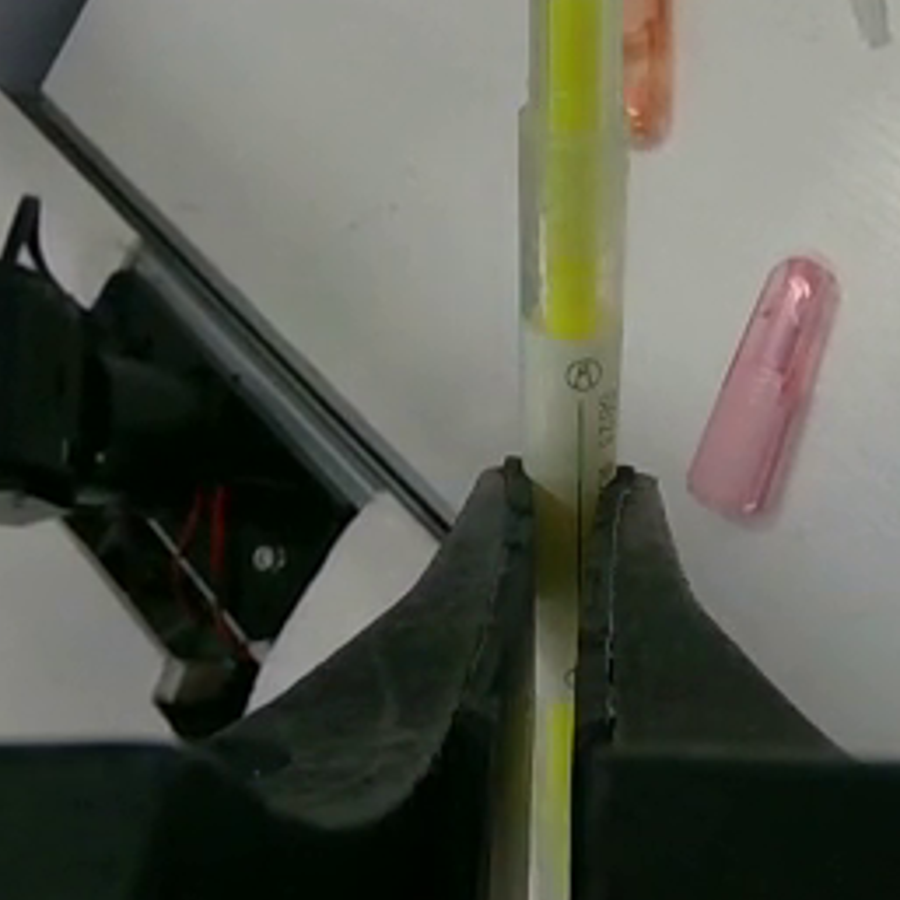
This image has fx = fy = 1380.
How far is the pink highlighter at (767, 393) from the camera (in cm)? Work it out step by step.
Physical span ≈ 8.5 cm
Edges: (721, 513), (818, 265)
Span in the image = √((818 - 721)² + (513 - 265)²) = 266 px
Distance = focal length × physical span / span in the image = 1380 × 8.5 / 266 = 44.1 cm
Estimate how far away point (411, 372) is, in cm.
54.0
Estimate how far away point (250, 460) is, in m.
0.568
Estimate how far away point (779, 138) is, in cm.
46.7
